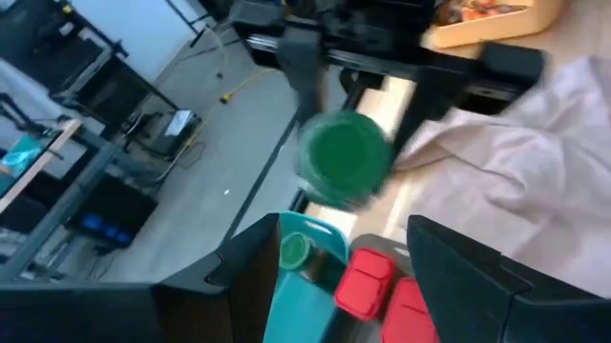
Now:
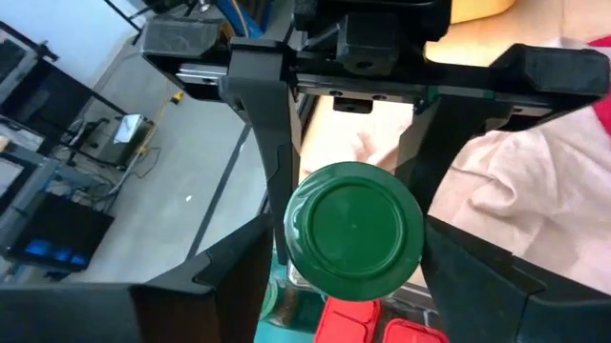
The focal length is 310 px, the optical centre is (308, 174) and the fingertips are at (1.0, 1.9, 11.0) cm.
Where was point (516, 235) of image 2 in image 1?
[525, 226]
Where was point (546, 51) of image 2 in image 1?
[506, 47]
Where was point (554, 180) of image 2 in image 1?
[563, 178]
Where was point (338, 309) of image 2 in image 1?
[358, 266]
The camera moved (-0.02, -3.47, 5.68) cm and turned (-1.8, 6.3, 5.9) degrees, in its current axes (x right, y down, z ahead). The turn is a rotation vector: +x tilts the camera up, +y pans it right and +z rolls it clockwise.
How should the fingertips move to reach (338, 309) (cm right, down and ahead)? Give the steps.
Match in image 1: (358, 266)
Lens distortion: small
Corrected for the turn = (358, 266) rotated by (1.8, -6.3, -5.9) degrees = (332, 251)
Parallax in y = 251 - 309 = -58 px
Pixels from centre = 251 - 174 = 77 px
Depth = (focal length × move down - pixels from centre × move ahead) / parallax = (310 × (-3.47) - 77 × 5.68) / (-58) = (-1075.7 - 437.36) / (-58) = -1513.06 / (-58) = 26.1 cm
Right of the camera = (x - centre x) × depth / focal length = (338 - 308) × 26.1 / 310 = 2.5 cm
Down from the camera = (y - centre y) × depth / focal length = (309 - 174) × 26.1 / 310 = 11.4 cm
Offset = (right, down, depth) - fingertips = (2.5, 11.4, 26.1) - (1.0, 1.9, 11.0) = (1.5, 9.5, 15.1) cm
Between the fingers? no
